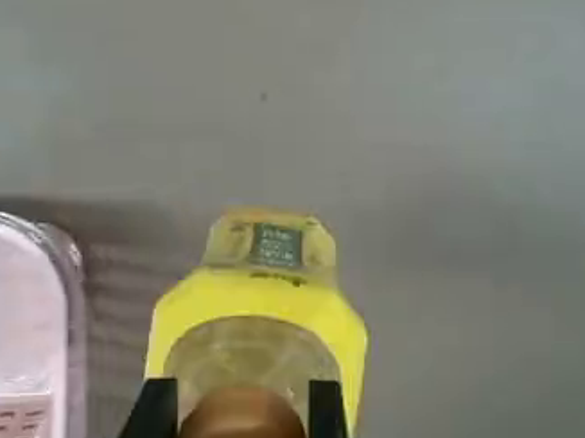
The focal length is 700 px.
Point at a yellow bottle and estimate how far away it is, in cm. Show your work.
Position in the image: (261, 324)
Opposite edges: (148, 367), (360, 390)
Size in the image = √((360 − 148)² + (390 − 367)²) = 213 px
Actual size ≈ 5.7 cm
Distance from the camera = focal length × actual size ÷ size in the image = 700 × 5.7 ÷ 213 = 18.7 cm
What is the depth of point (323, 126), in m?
0.603
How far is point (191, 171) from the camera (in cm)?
59.4
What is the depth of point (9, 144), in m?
0.579
